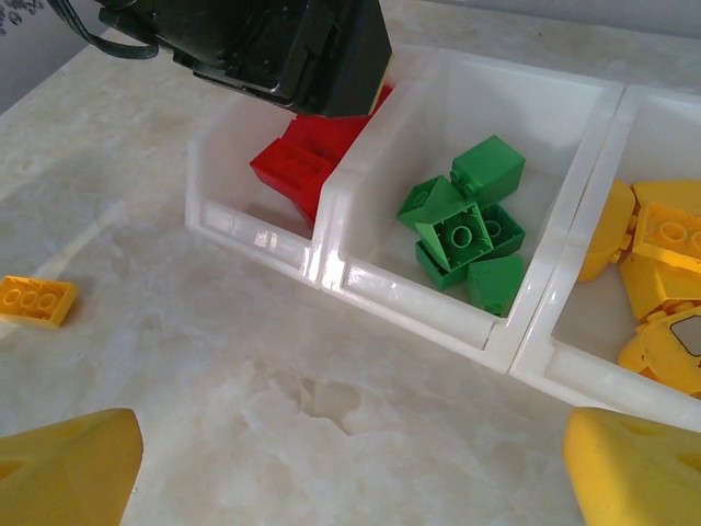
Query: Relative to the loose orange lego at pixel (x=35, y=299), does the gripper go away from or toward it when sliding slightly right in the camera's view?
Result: away from
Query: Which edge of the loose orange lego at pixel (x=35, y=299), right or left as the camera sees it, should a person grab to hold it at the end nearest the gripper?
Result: right
